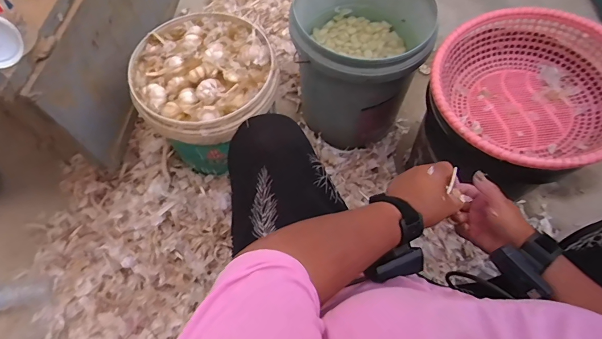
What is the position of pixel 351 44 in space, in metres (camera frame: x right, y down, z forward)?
(0.123, -0.306, 0.947)

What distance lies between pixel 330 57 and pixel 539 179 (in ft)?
1.41

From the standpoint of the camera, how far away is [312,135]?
1016 millimetres

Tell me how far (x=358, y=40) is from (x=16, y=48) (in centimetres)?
68.7

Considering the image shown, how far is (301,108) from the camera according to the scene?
43.94 inches

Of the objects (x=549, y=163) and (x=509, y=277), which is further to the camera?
(x=549, y=163)

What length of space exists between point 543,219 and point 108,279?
1022mm

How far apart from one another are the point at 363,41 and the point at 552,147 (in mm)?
475

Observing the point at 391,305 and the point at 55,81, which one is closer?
the point at 391,305

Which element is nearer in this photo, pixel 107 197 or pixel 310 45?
pixel 310 45

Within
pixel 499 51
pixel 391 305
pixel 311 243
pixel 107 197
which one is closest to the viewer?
pixel 391 305

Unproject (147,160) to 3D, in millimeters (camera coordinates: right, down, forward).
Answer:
(-379, -23, 983)

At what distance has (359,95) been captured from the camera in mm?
842

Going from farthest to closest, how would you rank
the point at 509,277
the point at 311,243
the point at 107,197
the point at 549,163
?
the point at 107,197 > the point at 549,163 > the point at 509,277 > the point at 311,243

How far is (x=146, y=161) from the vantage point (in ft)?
3.23

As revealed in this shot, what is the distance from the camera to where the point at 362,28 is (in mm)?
971

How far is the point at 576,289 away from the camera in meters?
0.45

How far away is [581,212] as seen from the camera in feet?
3.06

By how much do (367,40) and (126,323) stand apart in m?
0.83

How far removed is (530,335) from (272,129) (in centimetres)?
38.0

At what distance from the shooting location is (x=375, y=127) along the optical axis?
96.0 cm

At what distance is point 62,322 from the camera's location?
0.88 meters

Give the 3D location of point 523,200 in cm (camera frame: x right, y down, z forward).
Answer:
(55.1, 7.6, 96.4)
